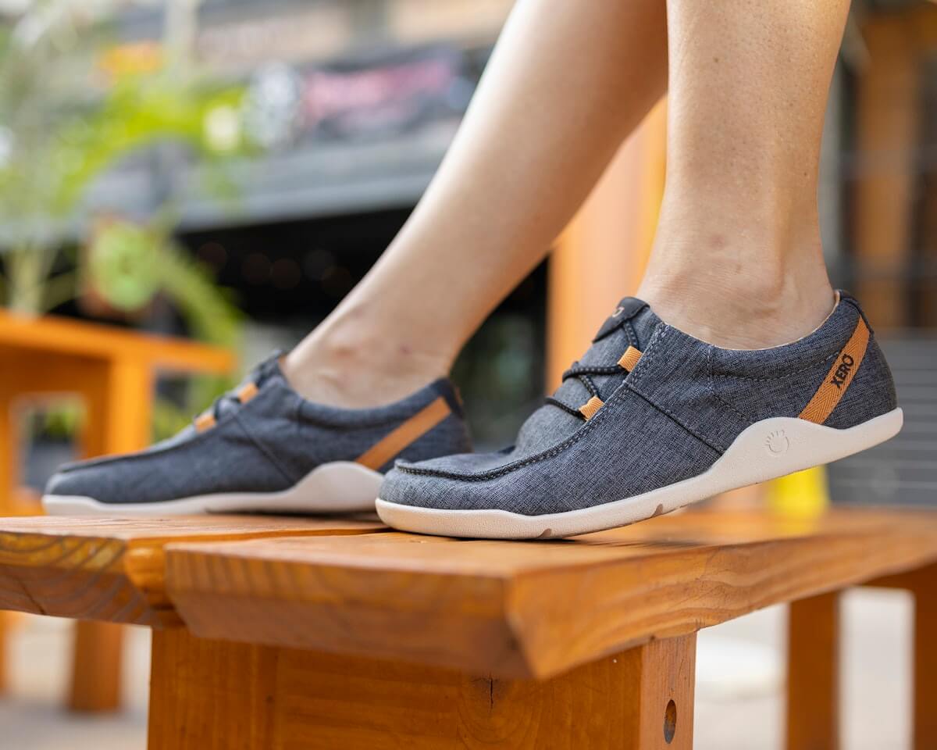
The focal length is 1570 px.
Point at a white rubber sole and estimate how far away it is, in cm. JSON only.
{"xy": [721, 476], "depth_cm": 77.0}
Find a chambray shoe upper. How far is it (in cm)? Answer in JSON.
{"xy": [654, 416], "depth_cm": 76.3}
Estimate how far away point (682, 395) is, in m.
0.765
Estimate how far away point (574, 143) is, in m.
0.899
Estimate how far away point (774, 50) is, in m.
0.773
